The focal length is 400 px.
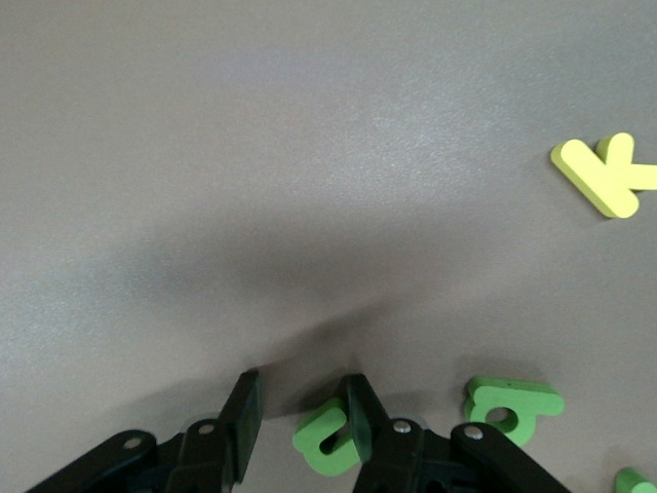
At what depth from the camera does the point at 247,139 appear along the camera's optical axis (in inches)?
5.70

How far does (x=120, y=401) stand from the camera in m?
0.158

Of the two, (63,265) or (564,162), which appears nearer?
(564,162)

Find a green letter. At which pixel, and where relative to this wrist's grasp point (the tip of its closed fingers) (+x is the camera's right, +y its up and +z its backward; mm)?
[314,429], offset (5, -8, 16)

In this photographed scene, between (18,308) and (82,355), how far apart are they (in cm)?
3.2

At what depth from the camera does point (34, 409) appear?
0.528 ft

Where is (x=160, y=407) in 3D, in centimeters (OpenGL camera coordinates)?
(-6.8, -6.4, -15.7)

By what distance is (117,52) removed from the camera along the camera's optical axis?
0.474ft

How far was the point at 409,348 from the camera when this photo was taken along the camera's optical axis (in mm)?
149

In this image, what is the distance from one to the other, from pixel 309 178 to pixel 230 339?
68mm

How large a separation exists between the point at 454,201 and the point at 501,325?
4.9 cm

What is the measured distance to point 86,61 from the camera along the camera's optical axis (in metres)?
0.145

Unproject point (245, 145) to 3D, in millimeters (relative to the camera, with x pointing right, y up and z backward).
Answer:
(-31, 38, -145)

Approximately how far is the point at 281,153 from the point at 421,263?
0.213ft

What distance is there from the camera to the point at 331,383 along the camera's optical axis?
5.99 inches

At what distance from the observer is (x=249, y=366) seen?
6.04 inches
